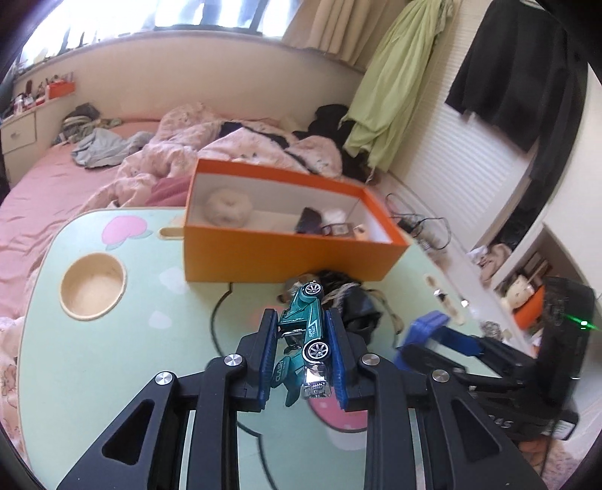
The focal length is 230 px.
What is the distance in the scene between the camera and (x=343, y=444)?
132 mm

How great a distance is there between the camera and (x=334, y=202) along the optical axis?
0.324m

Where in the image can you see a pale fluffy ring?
[227,207]

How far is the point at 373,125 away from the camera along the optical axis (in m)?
0.884

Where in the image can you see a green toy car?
[306, 332]

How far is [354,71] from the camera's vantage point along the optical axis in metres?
1.088

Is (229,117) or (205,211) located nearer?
(205,211)

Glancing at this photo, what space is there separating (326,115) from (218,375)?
1424mm

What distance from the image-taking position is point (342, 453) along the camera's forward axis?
12.7 centimetres

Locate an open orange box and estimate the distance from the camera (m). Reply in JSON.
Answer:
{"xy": [278, 250], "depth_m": 0.197}

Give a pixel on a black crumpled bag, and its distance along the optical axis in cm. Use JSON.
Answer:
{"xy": [353, 305], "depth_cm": 18.5}

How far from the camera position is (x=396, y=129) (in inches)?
34.41

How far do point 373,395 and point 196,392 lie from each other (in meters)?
0.058

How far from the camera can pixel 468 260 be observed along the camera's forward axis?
2.257 feet

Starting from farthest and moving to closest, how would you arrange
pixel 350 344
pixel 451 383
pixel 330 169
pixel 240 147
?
1. pixel 330 169
2. pixel 240 147
3. pixel 350 344
4. pixel 451 383

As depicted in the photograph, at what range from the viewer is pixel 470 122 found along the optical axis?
61.2 centimetres

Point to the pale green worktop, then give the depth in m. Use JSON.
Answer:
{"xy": [124, 357], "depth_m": 0.124}

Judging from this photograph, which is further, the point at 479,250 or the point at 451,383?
the point at 479,250

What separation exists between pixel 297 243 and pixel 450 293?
1.003ft

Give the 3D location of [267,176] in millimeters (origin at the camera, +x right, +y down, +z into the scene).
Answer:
(-42, -98, 274)

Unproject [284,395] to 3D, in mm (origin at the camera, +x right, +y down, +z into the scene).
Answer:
(-13, 105, 153)

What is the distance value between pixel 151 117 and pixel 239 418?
4.903 feet

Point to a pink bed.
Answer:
(45, 196)
